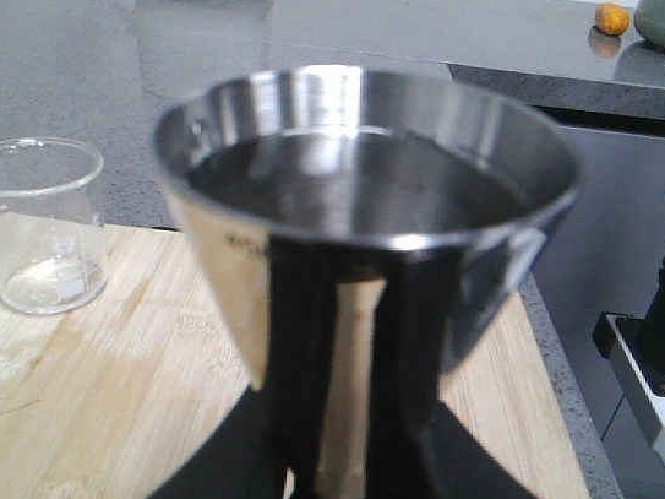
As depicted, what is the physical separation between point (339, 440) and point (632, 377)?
15.85 inches

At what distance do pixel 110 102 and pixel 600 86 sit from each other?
561 millimetres

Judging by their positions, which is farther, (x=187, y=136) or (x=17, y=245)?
(x=17, y=245)

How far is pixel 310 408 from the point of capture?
0.07 m

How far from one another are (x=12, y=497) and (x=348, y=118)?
0.17 m

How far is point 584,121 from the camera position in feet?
2.50

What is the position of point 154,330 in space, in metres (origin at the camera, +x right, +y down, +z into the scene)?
(-0.075, 0.034, 0.257)

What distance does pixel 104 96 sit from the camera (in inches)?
20.39

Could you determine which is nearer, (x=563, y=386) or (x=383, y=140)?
(x=383, y=140)

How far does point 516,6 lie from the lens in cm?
109.7

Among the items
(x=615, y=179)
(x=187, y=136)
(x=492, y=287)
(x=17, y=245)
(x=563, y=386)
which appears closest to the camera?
(x=492, y=287)

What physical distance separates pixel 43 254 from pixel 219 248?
208mm

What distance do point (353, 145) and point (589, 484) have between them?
7.25 inches

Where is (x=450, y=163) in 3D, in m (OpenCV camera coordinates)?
(0.020, -0.014, 0.099)

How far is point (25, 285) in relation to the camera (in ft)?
0.83

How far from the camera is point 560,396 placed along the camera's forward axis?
26.0 centimetres

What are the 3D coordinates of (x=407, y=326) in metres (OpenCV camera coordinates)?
(0.008, 0.008, 0.063)

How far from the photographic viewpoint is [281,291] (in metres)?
0.06

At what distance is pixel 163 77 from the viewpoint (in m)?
0.57

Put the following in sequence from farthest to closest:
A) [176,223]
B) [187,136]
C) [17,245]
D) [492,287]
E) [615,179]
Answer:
[615,179], [176,223], [17,245], [187,136], [492,287]

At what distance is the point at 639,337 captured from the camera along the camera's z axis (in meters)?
0.43

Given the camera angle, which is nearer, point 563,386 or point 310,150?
point 310,150

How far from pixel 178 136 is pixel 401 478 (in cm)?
5.6
